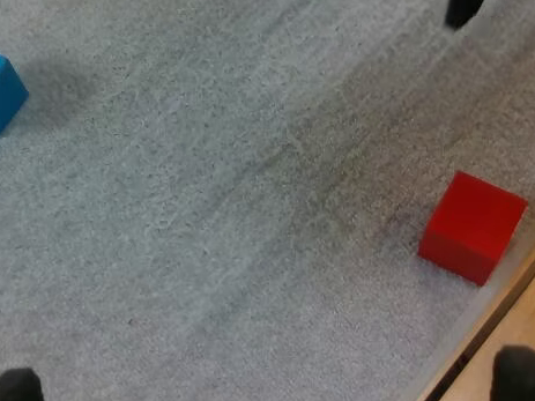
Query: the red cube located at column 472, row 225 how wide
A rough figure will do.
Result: approximately 40 mm
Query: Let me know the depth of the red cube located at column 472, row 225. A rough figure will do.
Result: approximately 367 mm
